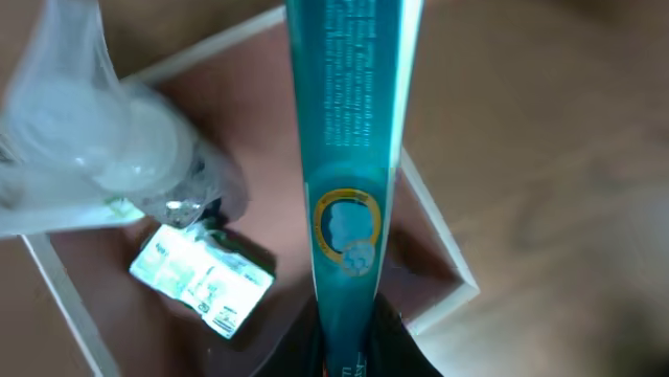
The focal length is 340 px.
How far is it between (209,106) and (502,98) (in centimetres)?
24.4

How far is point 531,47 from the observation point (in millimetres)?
298

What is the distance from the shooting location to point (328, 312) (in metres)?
0.07

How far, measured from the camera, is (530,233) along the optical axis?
0.29 meters

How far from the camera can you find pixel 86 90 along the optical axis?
0.11 m

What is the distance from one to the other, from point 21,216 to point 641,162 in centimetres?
43.6

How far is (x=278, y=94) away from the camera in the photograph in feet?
0.89

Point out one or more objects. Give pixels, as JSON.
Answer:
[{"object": "teal toothpaste tube", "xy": [345, 137]}, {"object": "clear plastic bag", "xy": [85, 137]}]

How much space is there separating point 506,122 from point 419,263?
147 mm

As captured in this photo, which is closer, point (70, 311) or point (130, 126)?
point (130, 126)

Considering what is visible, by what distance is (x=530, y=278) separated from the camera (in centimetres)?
28.6

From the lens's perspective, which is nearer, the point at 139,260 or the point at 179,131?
the point at 179,131

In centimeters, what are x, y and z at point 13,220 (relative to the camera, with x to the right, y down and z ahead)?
(-12.9, 1.2, 13.4)

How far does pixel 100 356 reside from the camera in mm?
172

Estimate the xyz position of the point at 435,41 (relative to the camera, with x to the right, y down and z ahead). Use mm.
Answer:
(84, -126, 290)

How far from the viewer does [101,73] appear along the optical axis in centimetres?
10.9

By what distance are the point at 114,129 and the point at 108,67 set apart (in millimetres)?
21
